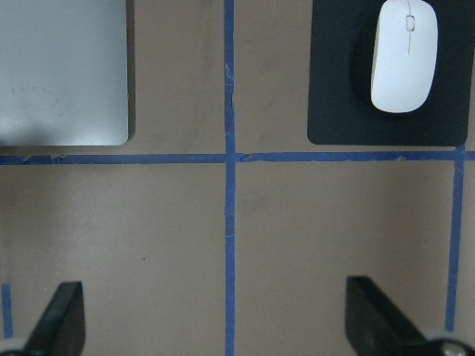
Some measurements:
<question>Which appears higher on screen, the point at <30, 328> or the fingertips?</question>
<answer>The fingertips.</answer>
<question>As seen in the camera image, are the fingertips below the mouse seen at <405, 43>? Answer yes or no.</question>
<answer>Yes.</answer>
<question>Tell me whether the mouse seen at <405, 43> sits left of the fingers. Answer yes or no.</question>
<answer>No.</answer>
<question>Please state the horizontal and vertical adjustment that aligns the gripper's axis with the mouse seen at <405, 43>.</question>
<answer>20.2 cm right, 11.5 cm up.</answer>
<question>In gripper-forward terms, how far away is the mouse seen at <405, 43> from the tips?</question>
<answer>26.4 cm.</answer>
